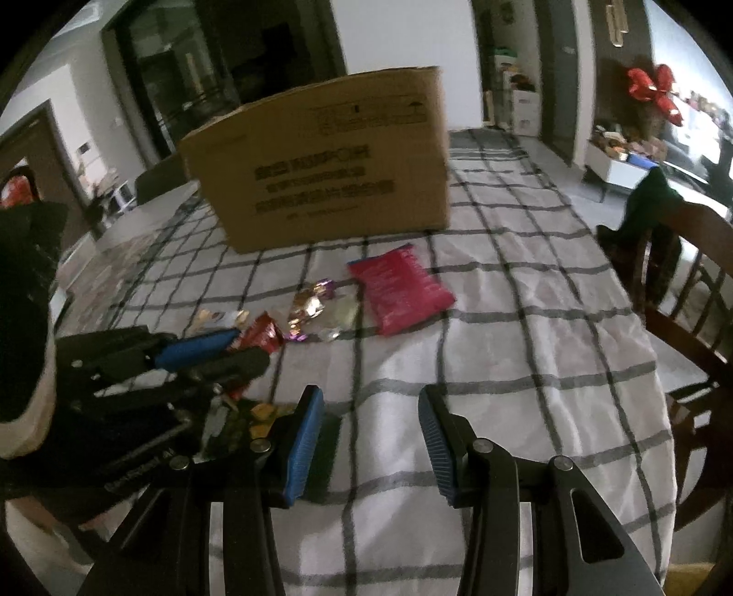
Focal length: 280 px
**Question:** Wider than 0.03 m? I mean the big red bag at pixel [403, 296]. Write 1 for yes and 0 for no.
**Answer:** 1

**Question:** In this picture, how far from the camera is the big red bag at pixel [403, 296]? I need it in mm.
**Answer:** 189 mm

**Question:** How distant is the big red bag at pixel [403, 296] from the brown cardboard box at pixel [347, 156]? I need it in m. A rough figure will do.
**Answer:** 0.12 m

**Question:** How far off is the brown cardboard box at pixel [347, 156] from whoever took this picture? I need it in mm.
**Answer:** 196 mm

